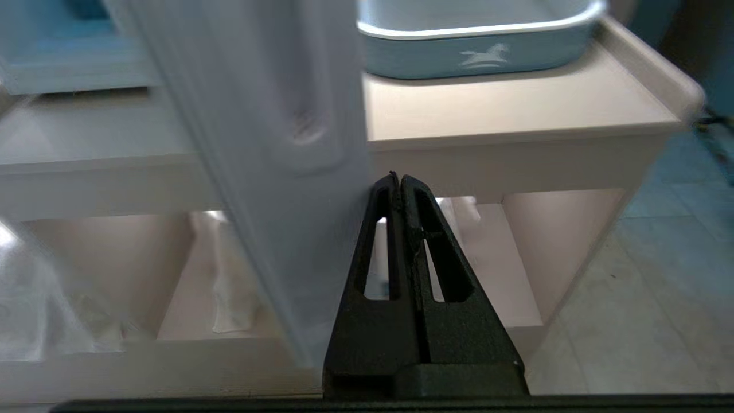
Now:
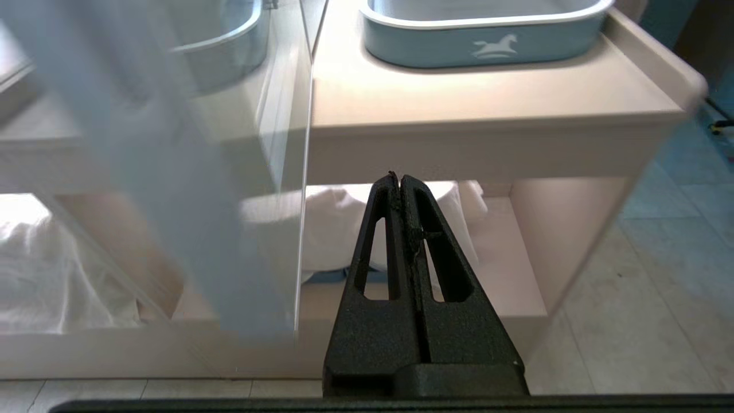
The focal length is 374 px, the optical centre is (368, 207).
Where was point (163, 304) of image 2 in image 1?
[147, 326]
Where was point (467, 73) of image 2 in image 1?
[457, 84]
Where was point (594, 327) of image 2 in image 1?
[589, 330]
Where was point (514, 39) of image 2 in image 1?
[504, 48]
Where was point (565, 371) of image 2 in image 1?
[561, 376]
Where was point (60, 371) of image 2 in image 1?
[41, 397]
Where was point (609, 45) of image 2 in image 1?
[600, 51]
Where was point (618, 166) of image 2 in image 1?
[614, 176]
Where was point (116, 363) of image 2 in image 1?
[100, 386]
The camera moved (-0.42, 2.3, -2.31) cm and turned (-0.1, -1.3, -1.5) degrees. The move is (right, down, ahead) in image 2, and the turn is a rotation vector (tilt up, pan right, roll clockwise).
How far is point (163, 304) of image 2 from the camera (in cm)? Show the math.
Same point in image 1: (147, 326)
Lens distortion: small
With the camera's turn undone = (147, 326) rotated by (0.1, 1.3, 1.5) degrees = (155, 318)
Shift in y = 318 − 304 = 14 px
Pixels from centre = 318 − 207 = 111 px
Depth = (focal length × move down − pixels from centre × move ahead) ÷ shift = (374 × 2.3 − 111 × (-2.31)) ÷ 14 = (860.2 − (-256.41)) ÷ 14 = 1116.61 ÷ 14 = 79.8 cm
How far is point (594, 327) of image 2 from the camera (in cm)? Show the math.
Same point in image 1: (589, 330)
Lens distortion: small
With the camera's turn undone = (589, 330) rotated by (0.1, 1.3, 1.5) degrees = (597, 337)
Shift in y = 337 − 327 = 10 px
Pixels from centre = 337 − 207 = 130 px
Depth = (focal length × move down − pixels from centre × move ahead) ÷ shift = (374 × 2.3 − 130 × (-2.31)) ÷ 10 = (860.2 − (-300.3)) ÷ 10 = 1160.5 ÷ 10 = 116.0 cm
